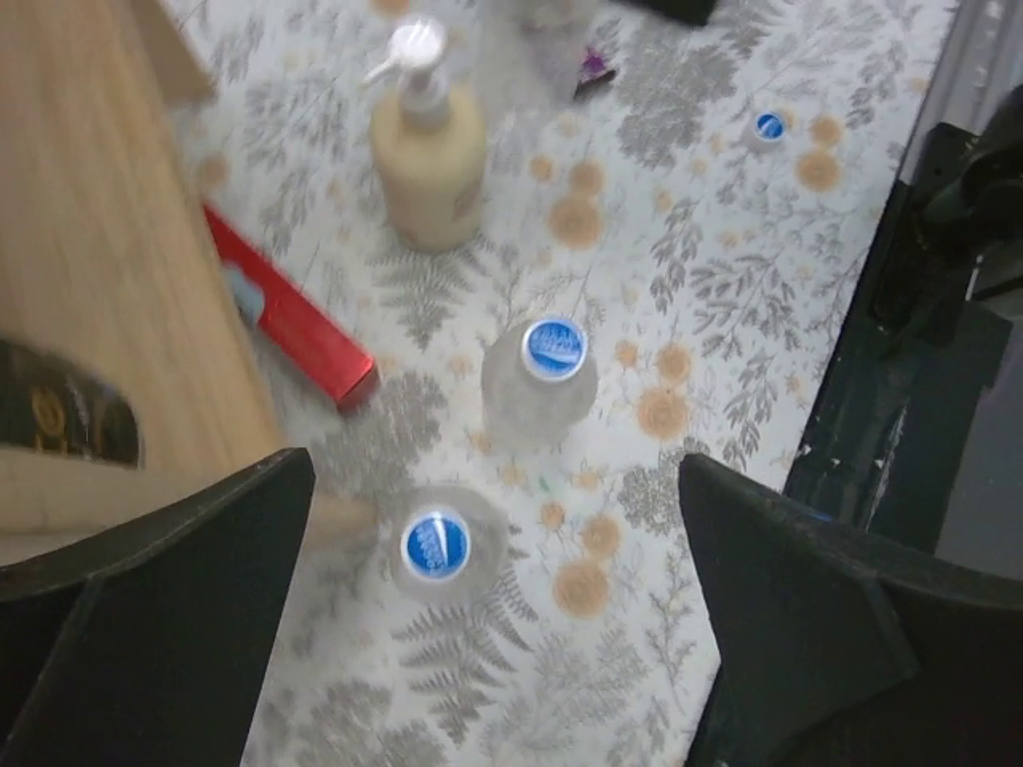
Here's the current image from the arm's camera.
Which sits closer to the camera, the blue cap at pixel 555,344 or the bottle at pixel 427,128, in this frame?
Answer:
the blue cap
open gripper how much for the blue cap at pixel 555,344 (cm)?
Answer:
2.9 cm
